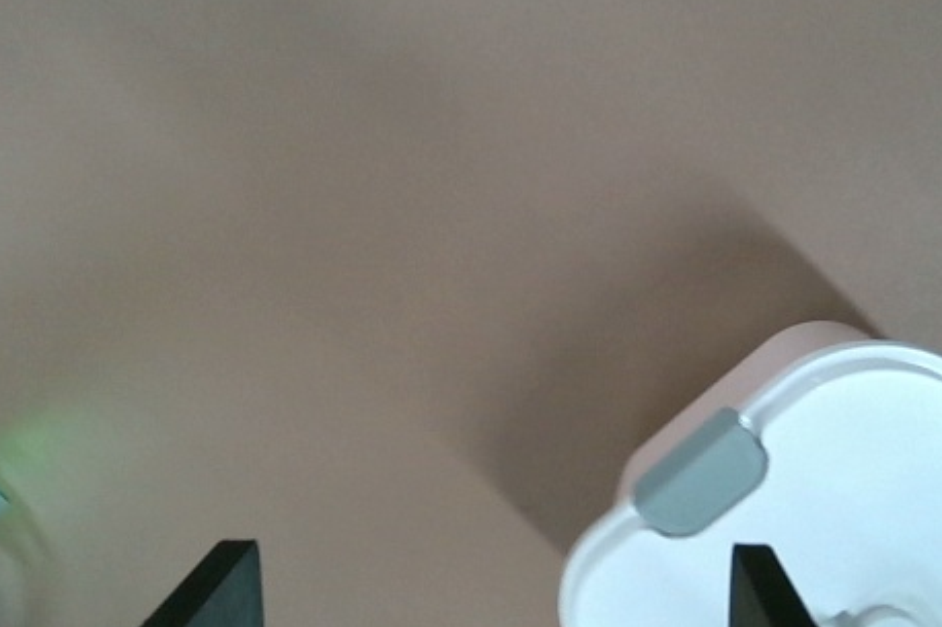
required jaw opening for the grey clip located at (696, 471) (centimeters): 3.6
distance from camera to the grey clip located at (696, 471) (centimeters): 36.0
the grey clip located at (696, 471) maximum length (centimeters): 6.5
